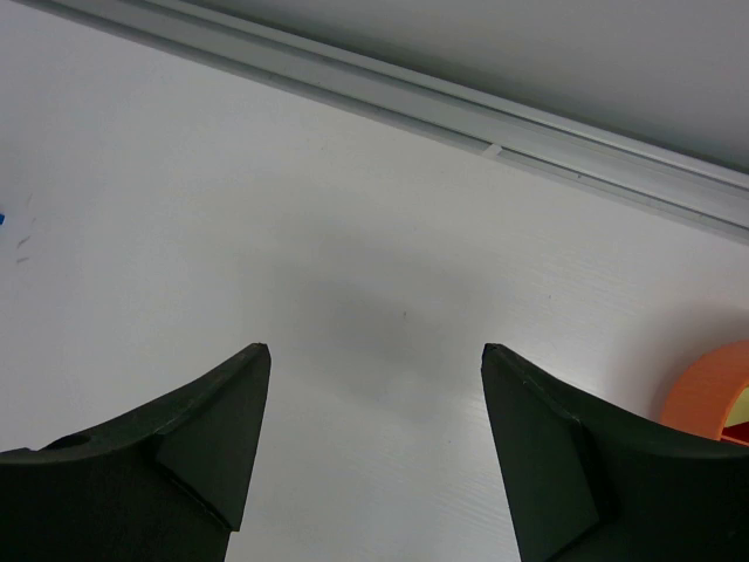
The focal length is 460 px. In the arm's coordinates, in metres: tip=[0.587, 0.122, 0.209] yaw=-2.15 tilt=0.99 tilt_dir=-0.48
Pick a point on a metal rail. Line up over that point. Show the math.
Metal rail: at (468, 111)
Where the gripper would land: (418, 349)
Error right in the picture ≈ 0.047 m
Error up in the picture ≈ 0.204 m
Picture right, in the arm's axes = (cos(yaw), sin(yaw)) = (cos(-2.15), sin(-2.15)) = (-0.547, -0.837)
Picture up, in the arm's axes = (-sin(yaw), cos(yaw)) = (0.837, -0.547)
Move = error right × picture right + error up × picture up = 0.047 × (-0.547, -0.837) + 0.204 × (0.837, -0.547) = (0.145, -0.151) m
Goal = tip + move = (0.587, 0.122) + (0.145, -0.151) = (0.732, -0.029) m
Length of the move = √(0.145² + (-0.151)²) = 0.209 m
Already lined up (within 0.02 m)? 0.209 ≥ 0.02, so no
